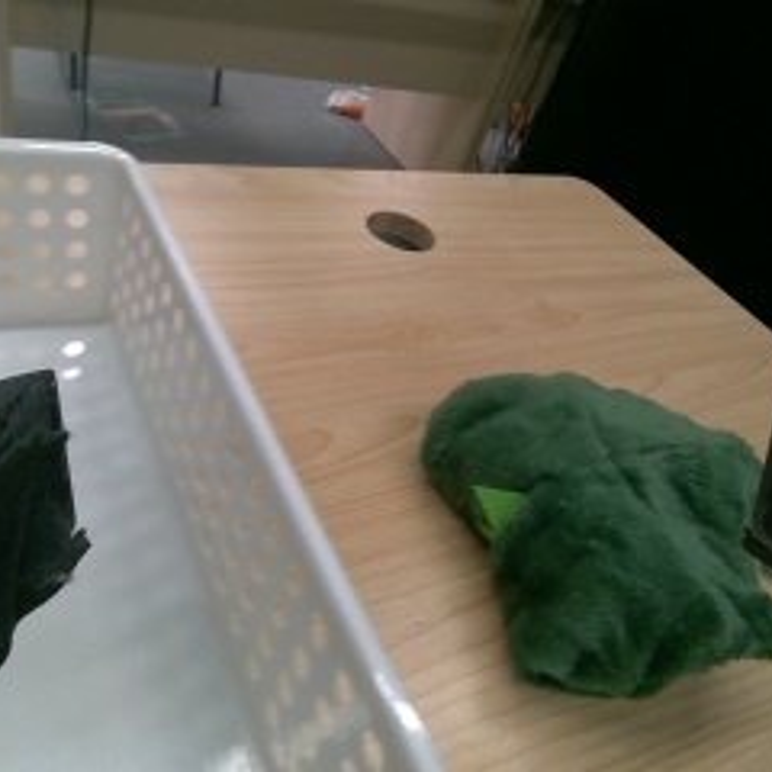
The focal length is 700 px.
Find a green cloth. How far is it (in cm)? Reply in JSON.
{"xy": [638, 603], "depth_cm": 22.9}
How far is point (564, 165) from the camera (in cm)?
152.7
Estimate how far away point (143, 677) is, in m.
0.218
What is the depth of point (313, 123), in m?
2.348
